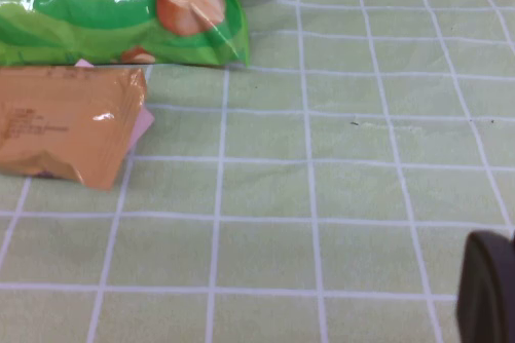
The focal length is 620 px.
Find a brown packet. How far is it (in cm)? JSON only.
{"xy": [31, 121], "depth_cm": 28.9}
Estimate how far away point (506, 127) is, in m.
0.36
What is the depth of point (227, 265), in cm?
28.5
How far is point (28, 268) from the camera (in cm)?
28.0
